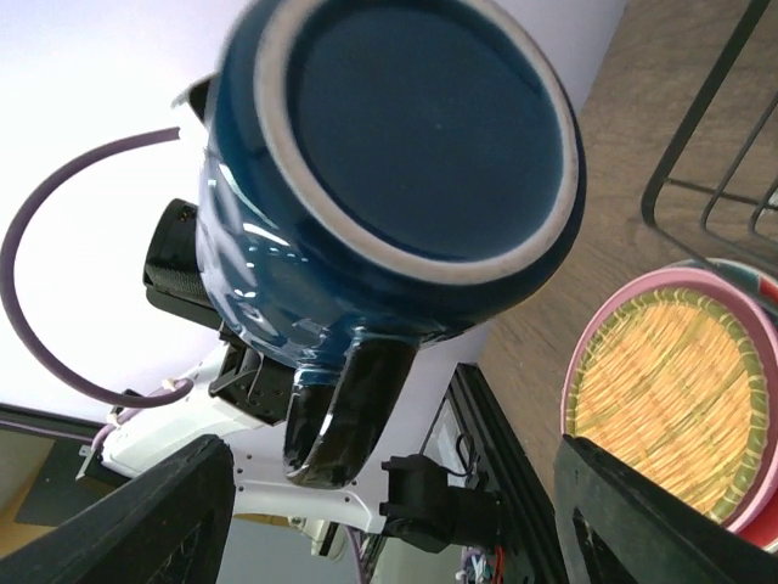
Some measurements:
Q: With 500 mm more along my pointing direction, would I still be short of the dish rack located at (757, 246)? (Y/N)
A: N.
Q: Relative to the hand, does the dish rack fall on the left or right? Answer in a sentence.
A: To grasp the dish rack, the jaws have to slide right.
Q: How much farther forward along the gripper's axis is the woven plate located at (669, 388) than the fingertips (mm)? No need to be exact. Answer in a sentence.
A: The along-axis distance from the fingertips to the woven plate located at (669, 388) works out to 207 mm.
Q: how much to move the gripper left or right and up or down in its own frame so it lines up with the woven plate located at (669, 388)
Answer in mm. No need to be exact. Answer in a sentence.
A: In the tool frame, pointing the fingers straight at the woven plate located at (669, 388) calls for a shift of 198 mm right and 134 mm down.
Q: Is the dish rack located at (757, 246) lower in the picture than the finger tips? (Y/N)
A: N.
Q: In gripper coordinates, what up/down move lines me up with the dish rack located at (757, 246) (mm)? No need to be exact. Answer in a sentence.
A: The gripper's vertical error to the dish rack located at (757, 246), expressed in its own frame, is 39 mm down.
